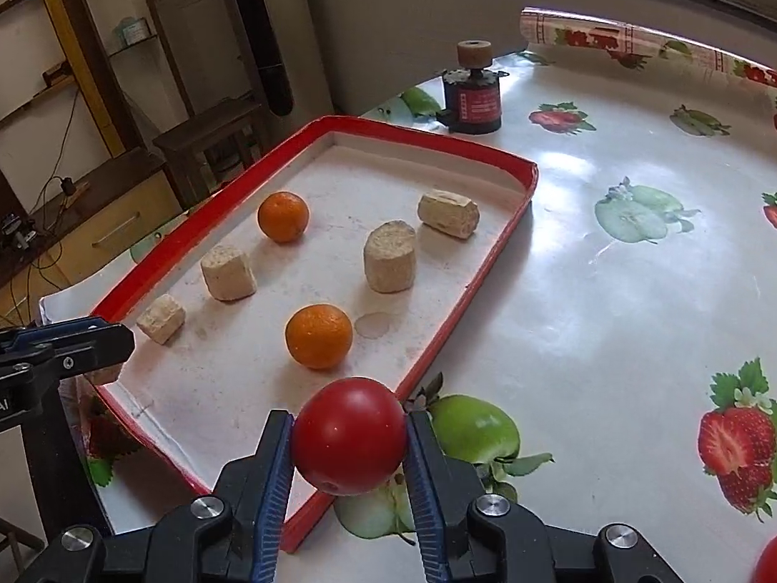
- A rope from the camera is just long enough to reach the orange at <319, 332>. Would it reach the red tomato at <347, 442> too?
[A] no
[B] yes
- [B]
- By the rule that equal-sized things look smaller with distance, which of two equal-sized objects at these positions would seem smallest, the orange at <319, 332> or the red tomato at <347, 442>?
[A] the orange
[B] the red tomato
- [A]
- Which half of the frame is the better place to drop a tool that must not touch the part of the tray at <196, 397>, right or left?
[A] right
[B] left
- [A]
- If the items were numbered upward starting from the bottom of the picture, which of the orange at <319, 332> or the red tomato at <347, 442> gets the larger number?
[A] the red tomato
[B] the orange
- [B]
